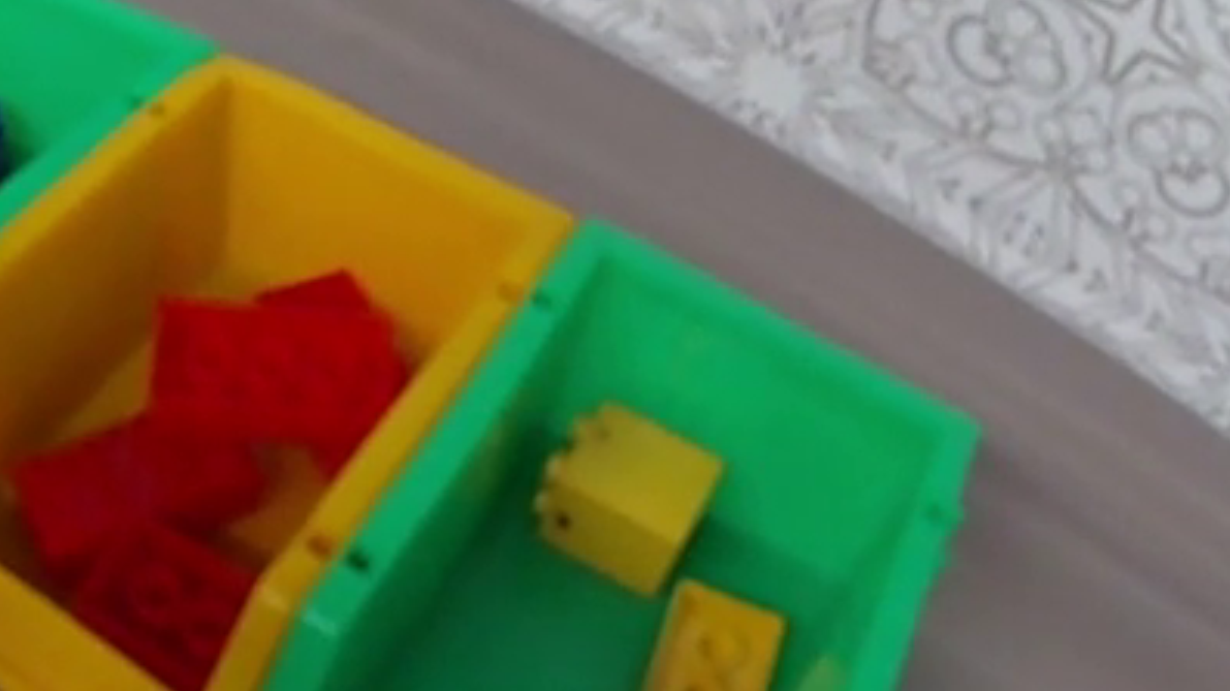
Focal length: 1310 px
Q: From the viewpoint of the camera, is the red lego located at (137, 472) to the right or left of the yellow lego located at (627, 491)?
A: Left
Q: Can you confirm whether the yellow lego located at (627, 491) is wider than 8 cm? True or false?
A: False
